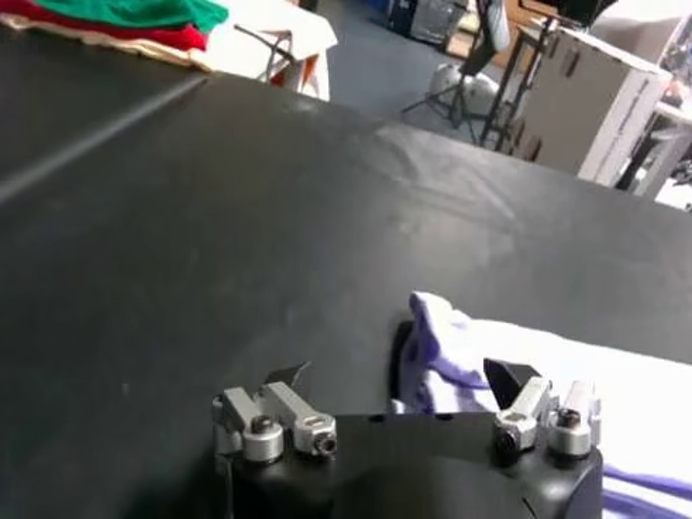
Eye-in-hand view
(1) How far from the camera would you say point x=578, y=90 is? [centimetres] Digits only.
Solution: 138.5
(2) Which is the far one, point x=577, y=35 or point x=622, y=66?
Solution: point x=577, y=35
(3) Which one is more distant from the lens: point x=491, y=114 or point x=147, y=474?
Solution: point x=491, y=114
(4) What's the camera's distance to point x=667, y=394? [centimetres] Digits only.
Solution: 25.7
(5) Distance of point x=189, y=444 from the lens? [centimetres] Digits only.
Solution: 19.9
(6) Checking: how far is point x=578, y=90 from point x=667, y=394? [centimetres] Digits only.
Solution: 138.6
(7) Distance of point x=189, y=444 relative to point x=622, y=66? [centimetres] Digits only.
Solution: 136.7
